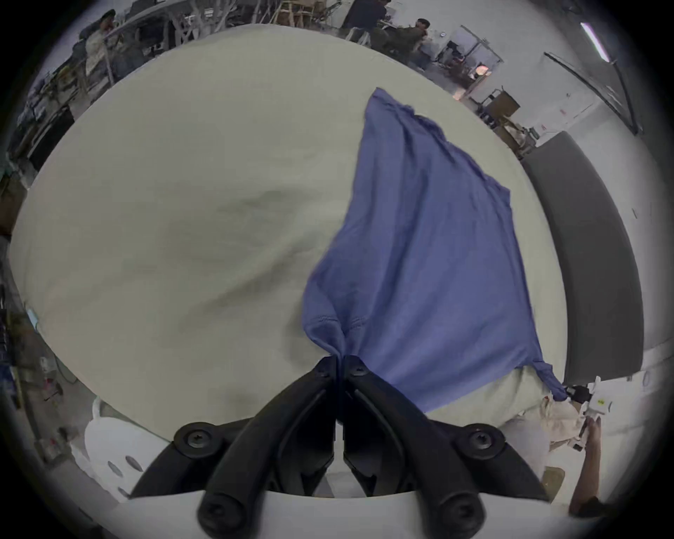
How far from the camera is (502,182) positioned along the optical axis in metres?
0.453
